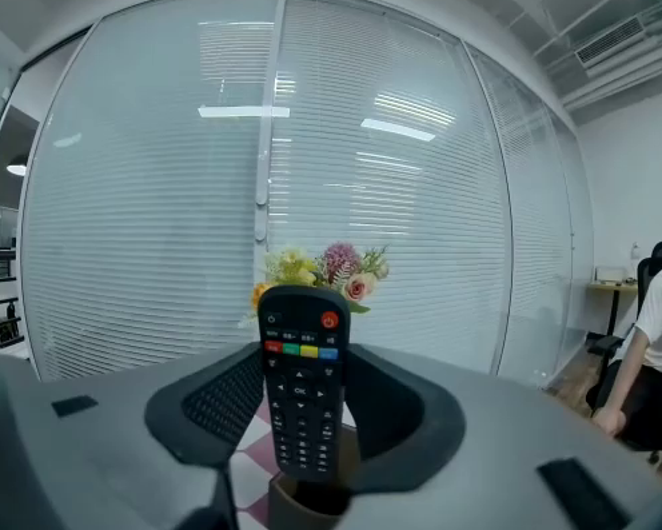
Q1. I want to know how far the remote at [303, 403] is from the camera.
A1. 0.10 m

Q2. Quick one: depth of the surface at [186, 232]?
A2. 0.47 m

Q3. Which one is deeper in the image, the surface at [316, 321] or the surface at [298, 204]?
A3. the surface at [298, 204]

Q4. How far is it from the remote at [303, 403] over to the surface at [316, 321]?
A4. 0.05 m

